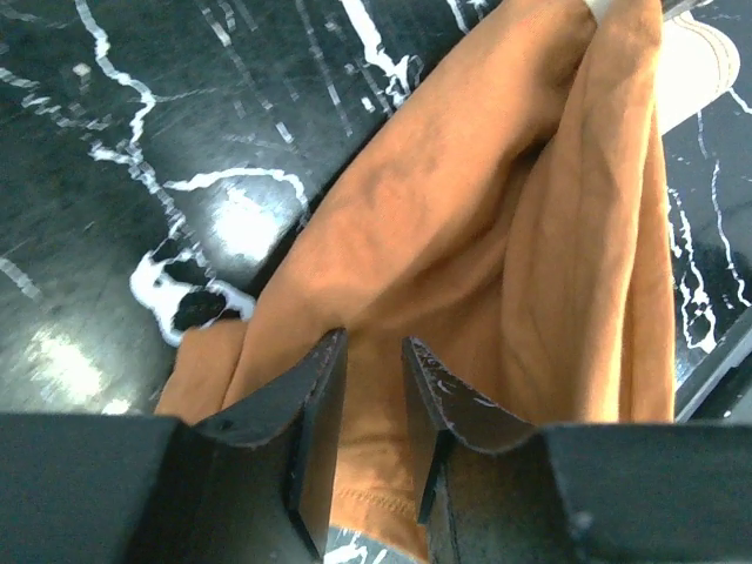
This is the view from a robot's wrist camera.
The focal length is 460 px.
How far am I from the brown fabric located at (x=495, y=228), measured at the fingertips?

Around 2.4 inches to the brown fabric located at (x=495, y=228).

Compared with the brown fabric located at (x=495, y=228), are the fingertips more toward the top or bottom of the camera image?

The fingertips are nearer the bottom of the camera image than the brown fabric located at (x=495, y=228).

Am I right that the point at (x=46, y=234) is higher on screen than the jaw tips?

Yes.

